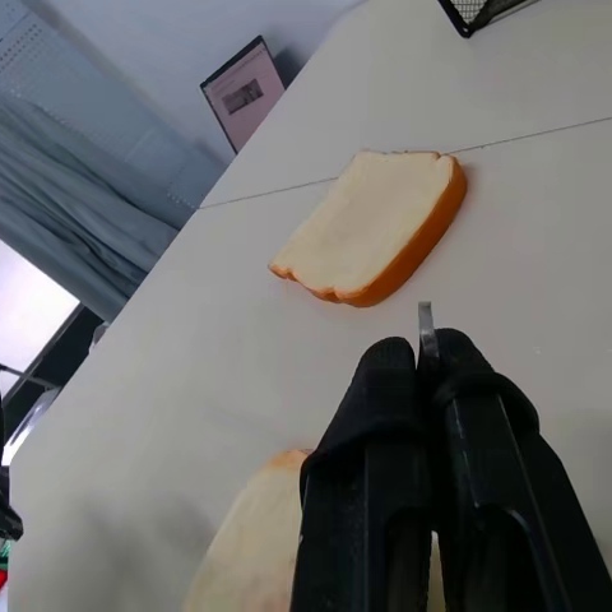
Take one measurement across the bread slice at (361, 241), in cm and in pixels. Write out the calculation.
Physical span ~ 10.4 cm
Edge pixels: (318, 296), (433, 153)
Apparent span = sqrt((433 - 318)**2 + (296 - 153)**2) = 184 px
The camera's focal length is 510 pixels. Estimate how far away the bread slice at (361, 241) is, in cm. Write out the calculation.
Depth = focal length * physical span / apparent span = 510 * 10.4 / 184 = 28.8 cm
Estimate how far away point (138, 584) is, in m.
0.257
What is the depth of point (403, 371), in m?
0.078
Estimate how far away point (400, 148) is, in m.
0.352
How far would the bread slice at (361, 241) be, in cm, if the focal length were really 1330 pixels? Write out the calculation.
Depth = focal length * physical span / apparent span = 1330 * 10.4 / 184 = 75.2 cm
